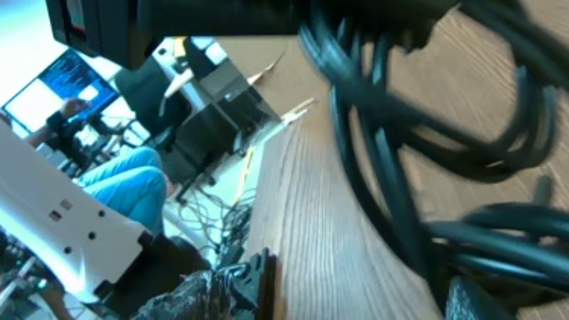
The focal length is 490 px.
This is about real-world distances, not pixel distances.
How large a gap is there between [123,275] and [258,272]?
200mm

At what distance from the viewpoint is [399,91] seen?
727mm

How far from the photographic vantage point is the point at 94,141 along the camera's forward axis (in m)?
2.70

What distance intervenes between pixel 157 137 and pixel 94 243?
3444 mm

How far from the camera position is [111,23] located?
13.3 cm

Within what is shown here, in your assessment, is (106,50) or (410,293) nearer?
(106,50)

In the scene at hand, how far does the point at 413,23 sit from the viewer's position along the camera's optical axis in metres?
0.12

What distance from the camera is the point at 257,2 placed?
0.405 ft

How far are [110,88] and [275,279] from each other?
2.38 m

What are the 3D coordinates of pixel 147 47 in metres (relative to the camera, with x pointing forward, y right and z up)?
(0.141, -0.038, 0.032)

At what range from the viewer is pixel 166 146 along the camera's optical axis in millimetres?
3764

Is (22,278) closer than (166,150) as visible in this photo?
Yes

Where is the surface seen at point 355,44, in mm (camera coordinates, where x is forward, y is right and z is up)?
(122, 18, 29)

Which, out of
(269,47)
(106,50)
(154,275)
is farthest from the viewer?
(269,47)

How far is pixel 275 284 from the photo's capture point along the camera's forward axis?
57.5 cm

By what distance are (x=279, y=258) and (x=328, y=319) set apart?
154 mm

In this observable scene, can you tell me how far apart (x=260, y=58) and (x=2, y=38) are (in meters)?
3.13

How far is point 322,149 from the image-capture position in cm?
76.4

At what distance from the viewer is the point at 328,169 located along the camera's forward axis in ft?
2.29

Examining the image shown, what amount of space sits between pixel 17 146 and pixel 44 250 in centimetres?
7.8

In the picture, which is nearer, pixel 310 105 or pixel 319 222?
pixel 319 222

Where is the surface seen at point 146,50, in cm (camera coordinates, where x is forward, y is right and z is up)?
(14.3, -3.9, 3.1)

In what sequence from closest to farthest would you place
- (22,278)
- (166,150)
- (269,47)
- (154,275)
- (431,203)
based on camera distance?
(154,275) → (431,203) → (269,47) → (22,278) → (166,150)
